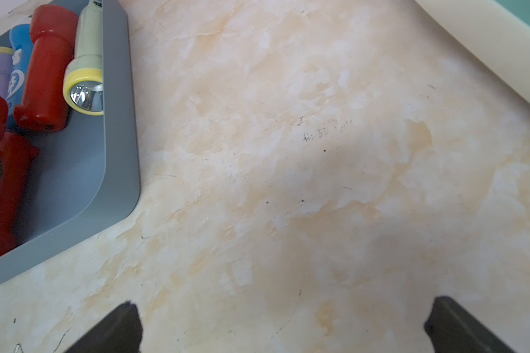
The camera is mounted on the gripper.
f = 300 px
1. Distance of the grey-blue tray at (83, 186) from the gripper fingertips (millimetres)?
The fingertips are 254 millimeters from the grey-blue tray.
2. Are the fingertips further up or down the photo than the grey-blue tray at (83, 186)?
The fingertips are further down in the photo.
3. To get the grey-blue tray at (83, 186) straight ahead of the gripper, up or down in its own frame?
Shift down.
